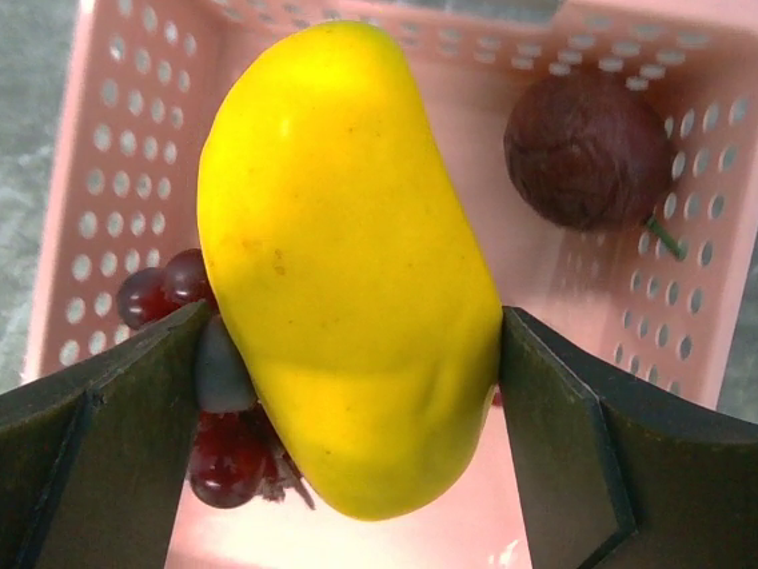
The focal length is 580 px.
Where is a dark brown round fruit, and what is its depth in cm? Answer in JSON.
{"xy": [590, 154], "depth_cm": 19.1}
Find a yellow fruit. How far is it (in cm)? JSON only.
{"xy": [350, 278], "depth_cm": 11.3}
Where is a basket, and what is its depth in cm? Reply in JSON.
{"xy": [503, 15], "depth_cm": 18.4}
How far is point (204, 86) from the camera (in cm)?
25.1
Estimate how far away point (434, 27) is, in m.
0.206
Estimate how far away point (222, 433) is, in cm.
15.4
